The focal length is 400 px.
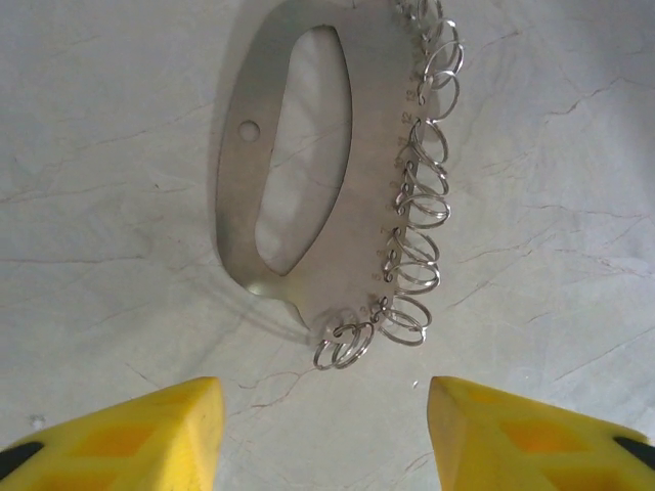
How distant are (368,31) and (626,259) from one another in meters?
0.20

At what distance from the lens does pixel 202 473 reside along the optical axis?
0.258 feet

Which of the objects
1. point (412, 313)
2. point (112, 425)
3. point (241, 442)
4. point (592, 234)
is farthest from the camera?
point (592, 234)

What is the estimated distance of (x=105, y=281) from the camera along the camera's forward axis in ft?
0.46

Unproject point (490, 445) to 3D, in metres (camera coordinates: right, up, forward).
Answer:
(0.027, -0.031, 0.063)

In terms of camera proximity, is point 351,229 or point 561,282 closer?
point 351,229

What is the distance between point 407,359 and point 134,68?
16.2 cm

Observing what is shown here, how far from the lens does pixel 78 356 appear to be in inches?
5.36

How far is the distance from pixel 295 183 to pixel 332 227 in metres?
0.02

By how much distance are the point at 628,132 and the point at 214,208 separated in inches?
9.85

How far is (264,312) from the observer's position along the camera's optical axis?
160 mm

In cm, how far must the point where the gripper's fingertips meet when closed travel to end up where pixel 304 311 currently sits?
7.3

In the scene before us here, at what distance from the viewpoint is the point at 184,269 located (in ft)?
0.49

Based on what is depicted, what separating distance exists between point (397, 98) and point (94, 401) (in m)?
0.17

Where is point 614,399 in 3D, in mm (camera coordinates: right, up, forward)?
(174, -91, 237)

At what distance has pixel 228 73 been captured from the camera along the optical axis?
154 mm

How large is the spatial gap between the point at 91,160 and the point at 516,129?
196 millimetres

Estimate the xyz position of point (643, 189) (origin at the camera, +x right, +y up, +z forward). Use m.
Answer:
(0.199, 0.035, 0.247)

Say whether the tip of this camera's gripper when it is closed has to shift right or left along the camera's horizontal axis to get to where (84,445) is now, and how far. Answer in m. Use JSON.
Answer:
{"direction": "left", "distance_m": 0.040}

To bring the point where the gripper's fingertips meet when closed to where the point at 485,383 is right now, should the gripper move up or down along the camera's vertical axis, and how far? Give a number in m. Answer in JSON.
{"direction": "down", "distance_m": 0.033}

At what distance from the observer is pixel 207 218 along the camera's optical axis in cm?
15.1

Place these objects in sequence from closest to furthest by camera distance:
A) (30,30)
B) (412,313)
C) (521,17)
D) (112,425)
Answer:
(112,425) → (30,30) → (412,313) → (521,17)

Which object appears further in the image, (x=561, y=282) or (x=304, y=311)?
(x=561, y=282)

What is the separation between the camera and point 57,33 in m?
0.13

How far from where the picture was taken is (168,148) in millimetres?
146

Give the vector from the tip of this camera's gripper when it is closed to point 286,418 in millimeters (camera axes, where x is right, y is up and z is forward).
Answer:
(-15, -35, 70)

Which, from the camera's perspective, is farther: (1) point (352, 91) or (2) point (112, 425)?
(1) point (352, 91)
